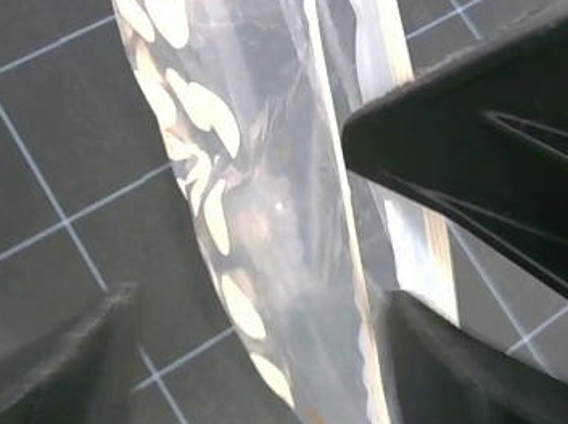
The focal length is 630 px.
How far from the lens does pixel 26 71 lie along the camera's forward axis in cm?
40.0

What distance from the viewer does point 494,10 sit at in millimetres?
475

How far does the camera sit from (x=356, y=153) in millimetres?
140

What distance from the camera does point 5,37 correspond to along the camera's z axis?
0.404 meters

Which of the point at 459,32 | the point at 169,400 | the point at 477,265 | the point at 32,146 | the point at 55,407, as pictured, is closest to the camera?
the point at 55,407

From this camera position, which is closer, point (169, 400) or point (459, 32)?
point (169, 400)

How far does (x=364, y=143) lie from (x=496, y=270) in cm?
31.6

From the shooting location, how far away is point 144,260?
0.383m

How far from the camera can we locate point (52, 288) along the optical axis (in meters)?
0.369

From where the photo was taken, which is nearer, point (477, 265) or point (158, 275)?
point (158, 275)

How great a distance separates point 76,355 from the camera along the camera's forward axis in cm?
9.8

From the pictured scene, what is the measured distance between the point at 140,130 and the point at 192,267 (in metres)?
0.094

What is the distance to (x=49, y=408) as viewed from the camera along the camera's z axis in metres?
0.081

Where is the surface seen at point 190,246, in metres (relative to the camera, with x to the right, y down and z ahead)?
(-0.058, 0.021, 0.390)

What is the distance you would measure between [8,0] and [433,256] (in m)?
0.367

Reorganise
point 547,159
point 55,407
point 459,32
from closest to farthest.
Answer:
point 55,407, point 547,159, point 459,32

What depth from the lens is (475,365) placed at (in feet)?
0.308

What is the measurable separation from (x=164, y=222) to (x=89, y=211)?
0.152 ft

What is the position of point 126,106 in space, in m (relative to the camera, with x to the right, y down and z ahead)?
(-0.101, -0.068, 0.406)

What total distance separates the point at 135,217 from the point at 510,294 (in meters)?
0.249

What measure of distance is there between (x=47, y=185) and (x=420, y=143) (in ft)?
1.015

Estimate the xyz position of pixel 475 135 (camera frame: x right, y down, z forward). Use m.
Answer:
(0.036, -0.014, 0.118)

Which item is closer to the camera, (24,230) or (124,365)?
(124,365)
